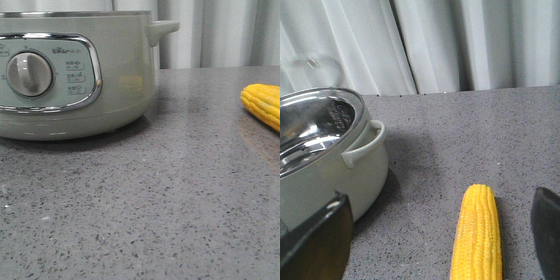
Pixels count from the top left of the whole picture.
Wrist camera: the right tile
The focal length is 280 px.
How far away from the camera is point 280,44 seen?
0.75 metres

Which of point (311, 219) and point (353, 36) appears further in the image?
point (353, 36)

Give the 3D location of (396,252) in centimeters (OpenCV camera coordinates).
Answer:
(-2.8, 13.9, 36.3)

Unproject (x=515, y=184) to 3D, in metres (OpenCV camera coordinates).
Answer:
(0.136, 0.064, 0.403)

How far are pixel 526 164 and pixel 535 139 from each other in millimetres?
63

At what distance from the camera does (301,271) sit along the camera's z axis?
72 millimetres

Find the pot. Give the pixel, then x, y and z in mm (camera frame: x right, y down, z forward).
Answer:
(313, 158), at (-118, 20, 331)

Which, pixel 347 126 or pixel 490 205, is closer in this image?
pixel 490 205

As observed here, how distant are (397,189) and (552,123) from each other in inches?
11.44

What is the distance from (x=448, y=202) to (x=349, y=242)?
0.32 meters

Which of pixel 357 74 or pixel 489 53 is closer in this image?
pixel 489 53

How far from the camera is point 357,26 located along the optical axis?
0.64 meters

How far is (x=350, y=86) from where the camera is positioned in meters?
0.78

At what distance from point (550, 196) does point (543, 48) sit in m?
0.56

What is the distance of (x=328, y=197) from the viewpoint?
35.6 centimetres

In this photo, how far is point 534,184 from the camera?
1.296 feet

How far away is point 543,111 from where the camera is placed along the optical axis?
1.734ft

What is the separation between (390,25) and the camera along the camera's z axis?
62.9 centimetres
